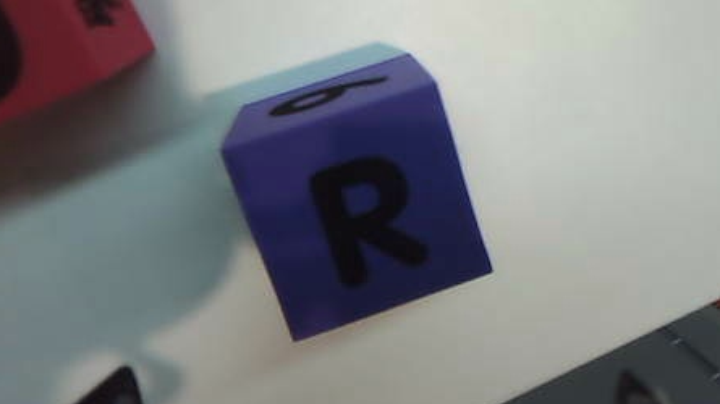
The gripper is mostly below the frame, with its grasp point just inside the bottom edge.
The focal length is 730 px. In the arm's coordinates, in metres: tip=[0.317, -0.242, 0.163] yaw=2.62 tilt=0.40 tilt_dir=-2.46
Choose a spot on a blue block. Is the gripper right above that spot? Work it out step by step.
Blue block: pixel (343, 167)
Where the gripper would land: (355, 222)
Error right in the image ~ -0.004 m
Error up in the image ~ 0.014 m
Image right, in the arm's axes = (cos(yaw), sin(yaw)) = (cos(2.62), sin(2.62)) = (-0.867, 0.498)
Image up, in the arm's axes = (-sin(yaw), cos(yaw)) = (-0.498, -0.867)
Move = error right * image right + error up * image up = -0.004 * (-0.867, 0.498) + 0.014 * (-0.498, -0.867) = (-0.004, -0.014) m
New position = tip + move = (0.317, -0.242) + (-0.004, -0.014) = (0.313, -0.256) m
Distance to move = sqrt((-0.004)**2 + (-0.014)**2) = 0.015 m
Lined up (within 0.02 m)? 0.015 < 0.02, so yes
